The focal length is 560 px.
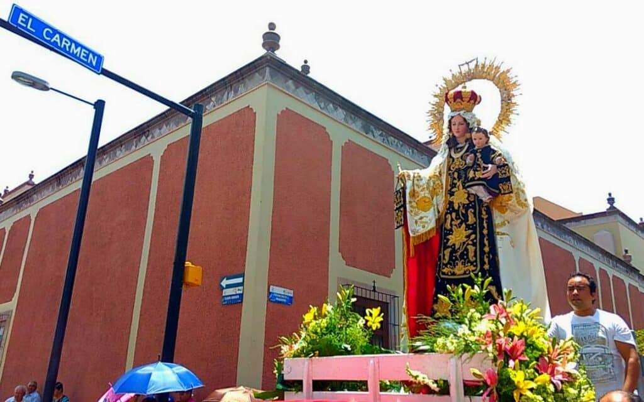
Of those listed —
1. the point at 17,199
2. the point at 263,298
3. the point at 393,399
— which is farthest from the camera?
the point at 17,199

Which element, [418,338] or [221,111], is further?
[221,111]

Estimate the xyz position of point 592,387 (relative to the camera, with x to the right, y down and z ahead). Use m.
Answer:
(1.27, 0.87, 2.61)

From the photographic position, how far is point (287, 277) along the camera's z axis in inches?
345

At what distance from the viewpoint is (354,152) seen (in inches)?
424

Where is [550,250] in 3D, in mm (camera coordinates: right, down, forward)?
(7331, 1603, 17812)

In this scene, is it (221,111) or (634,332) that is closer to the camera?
(634,332)

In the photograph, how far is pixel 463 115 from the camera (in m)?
5.11

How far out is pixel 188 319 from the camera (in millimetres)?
9102

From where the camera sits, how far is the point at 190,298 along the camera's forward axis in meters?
9.23

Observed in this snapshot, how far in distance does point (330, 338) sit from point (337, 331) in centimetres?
11

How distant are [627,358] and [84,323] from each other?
35.3 feet

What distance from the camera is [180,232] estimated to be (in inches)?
265

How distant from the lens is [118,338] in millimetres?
10531

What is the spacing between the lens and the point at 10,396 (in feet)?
44.2

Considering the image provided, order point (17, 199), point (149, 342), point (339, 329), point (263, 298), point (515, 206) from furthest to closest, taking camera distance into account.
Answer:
point (17, 199) → point (149, 342) → point (263, 298) → point (515, 206) → point (339, 329)

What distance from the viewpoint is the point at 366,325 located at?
4215 mm

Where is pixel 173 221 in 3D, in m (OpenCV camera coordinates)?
(-2.76, 0.38, 10.30)

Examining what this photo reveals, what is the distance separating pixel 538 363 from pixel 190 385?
443cm

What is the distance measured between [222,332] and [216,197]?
2.37 meters

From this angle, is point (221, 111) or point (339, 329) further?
point (221, 111)

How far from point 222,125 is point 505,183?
6.44 metres

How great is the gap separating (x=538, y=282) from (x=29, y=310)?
13378 millimetres
